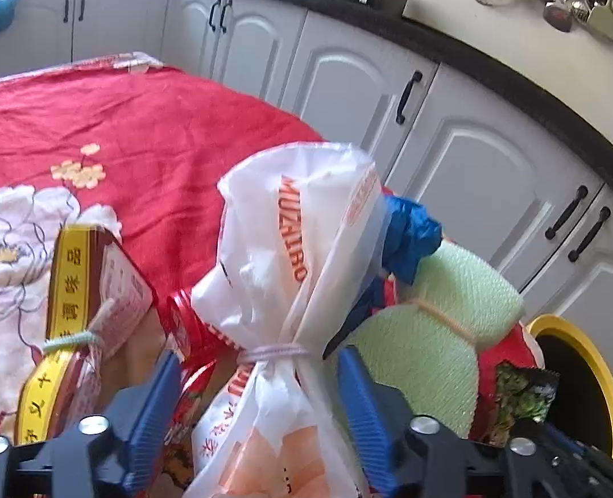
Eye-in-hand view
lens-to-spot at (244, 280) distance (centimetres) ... 12.2
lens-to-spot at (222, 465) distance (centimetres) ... 8.7
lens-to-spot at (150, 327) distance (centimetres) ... 15.6
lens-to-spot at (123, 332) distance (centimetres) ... 13.6
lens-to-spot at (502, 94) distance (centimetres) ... 54.4
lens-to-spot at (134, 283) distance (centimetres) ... 13.9
